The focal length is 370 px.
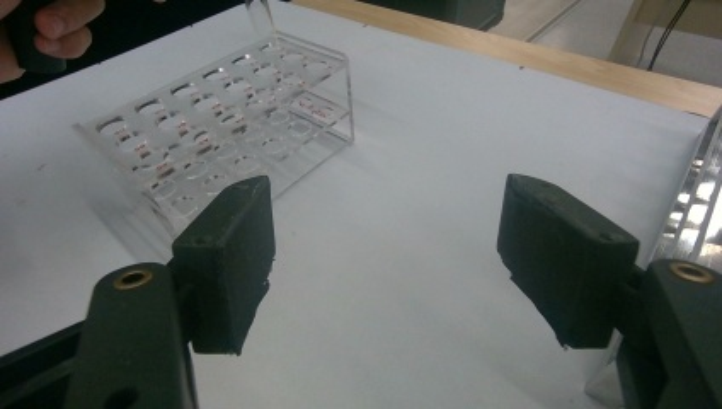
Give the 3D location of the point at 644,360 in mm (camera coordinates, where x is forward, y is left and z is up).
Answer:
(66, -51, -28)

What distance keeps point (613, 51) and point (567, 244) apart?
1606mm

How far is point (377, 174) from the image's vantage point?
273mm

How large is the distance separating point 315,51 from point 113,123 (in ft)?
0.445

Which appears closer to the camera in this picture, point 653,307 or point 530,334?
point 653,307

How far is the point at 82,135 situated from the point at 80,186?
0.325 ft

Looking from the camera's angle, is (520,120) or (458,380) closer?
(458,380)

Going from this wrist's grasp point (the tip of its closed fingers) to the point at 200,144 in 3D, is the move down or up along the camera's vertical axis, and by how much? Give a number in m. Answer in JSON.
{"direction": "up", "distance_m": 0.042}

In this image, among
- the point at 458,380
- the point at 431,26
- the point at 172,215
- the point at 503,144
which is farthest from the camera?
the point at 431,26

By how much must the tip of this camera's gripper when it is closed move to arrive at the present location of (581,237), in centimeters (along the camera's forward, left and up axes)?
(-3.8, -3.6, 0.2)

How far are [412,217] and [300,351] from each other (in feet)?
0.358

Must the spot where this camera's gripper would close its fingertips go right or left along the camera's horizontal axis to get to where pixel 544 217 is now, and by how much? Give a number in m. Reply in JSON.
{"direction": "right", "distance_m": 0.033}

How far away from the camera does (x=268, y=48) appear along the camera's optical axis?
0.268 m

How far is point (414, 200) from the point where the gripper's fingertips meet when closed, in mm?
146

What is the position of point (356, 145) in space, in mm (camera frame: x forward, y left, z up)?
(298, 2, 48)

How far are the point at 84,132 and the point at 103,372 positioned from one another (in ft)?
0.697

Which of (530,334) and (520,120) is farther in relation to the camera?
(520,120)

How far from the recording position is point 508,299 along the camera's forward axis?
0.202 meters

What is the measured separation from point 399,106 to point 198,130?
183 mm

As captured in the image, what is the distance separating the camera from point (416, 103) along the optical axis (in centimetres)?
33.3

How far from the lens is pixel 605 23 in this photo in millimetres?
1979

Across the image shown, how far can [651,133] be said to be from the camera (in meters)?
0.286

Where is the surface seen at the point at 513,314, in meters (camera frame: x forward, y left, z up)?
(0.196, -0.082, -0.058)

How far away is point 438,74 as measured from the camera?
366 mm

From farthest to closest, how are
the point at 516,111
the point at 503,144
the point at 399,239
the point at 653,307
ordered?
1. the point at 516,111
2. the point at 503,144
3. the point at 399,239
4. the point at 653,307

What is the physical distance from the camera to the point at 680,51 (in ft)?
5.579

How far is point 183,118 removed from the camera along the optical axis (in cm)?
21.9
